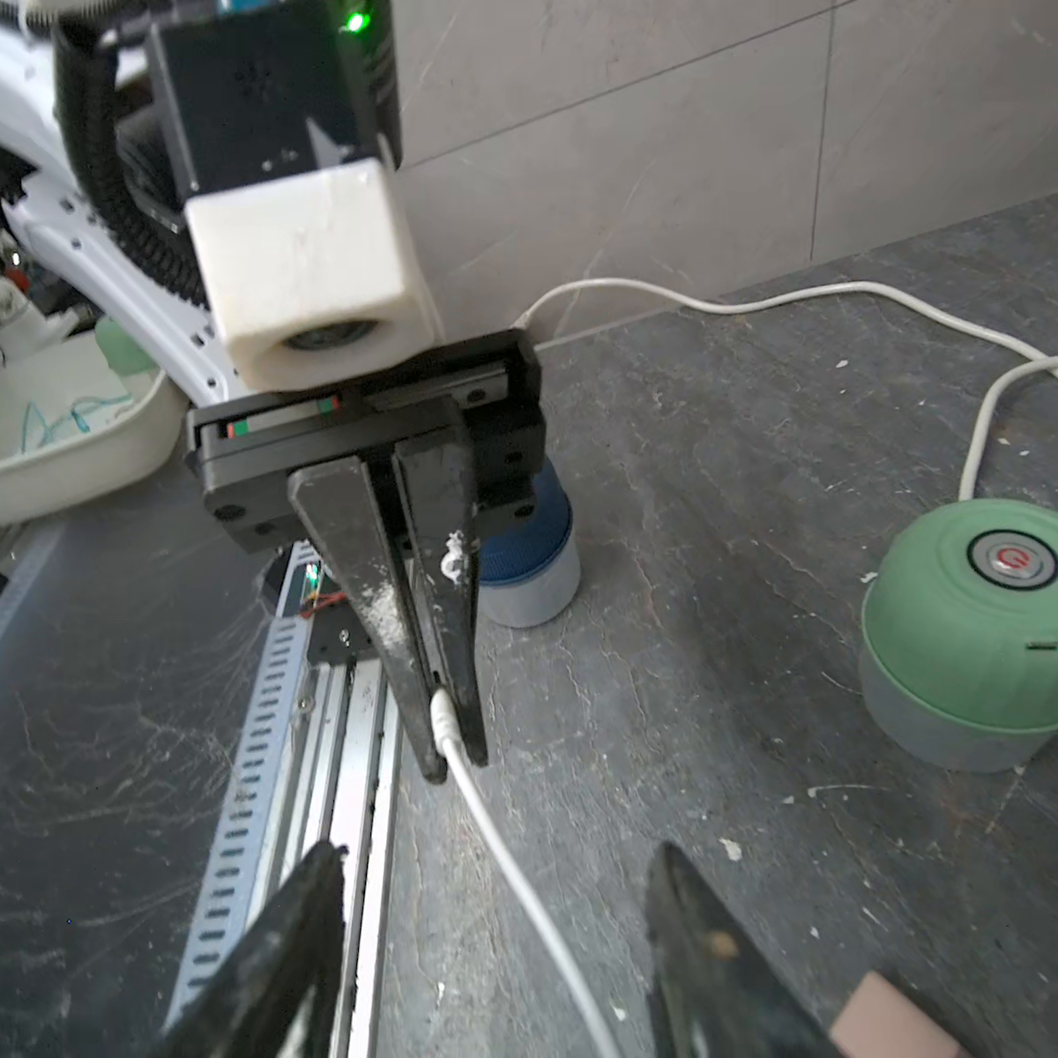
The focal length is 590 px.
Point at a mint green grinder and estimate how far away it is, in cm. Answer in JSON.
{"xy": [999, 611], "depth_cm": 22.8}
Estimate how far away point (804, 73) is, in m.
0.550
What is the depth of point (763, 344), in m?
0.535
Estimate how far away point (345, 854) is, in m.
0.364
